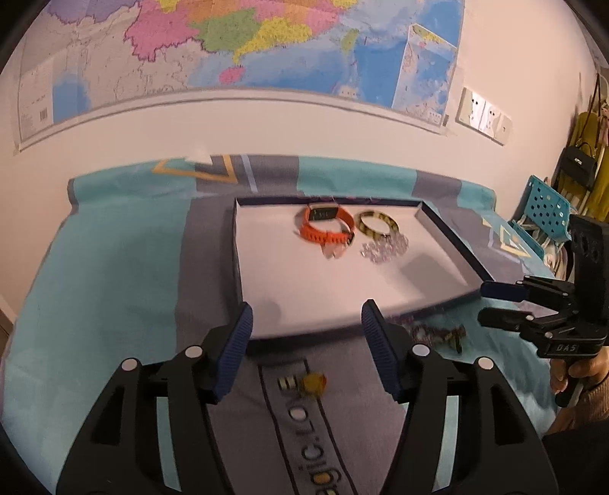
Find which of pixel (148, 277) and pixel (365, 131) lies farther from the camera.
I'd go with pixel (365, 131).
the depth at pixel (122, 179)? Give it in meters.
About 0.286 m.
How much more remote from the camera is pixel (441, 109) than pixel (278, 95)? Give it in meters.
0.060 m, approximately.
In the actual world, pixel (278, 95) is how far from pixel (122, 179)? Give it in meters.
0.288 m
distance camera pixel (443, 343)
Give it in meters.
About 0.191 m from the camera.
distance camera pixel (353, 160)
Give it in meters.
0.406 m or so.
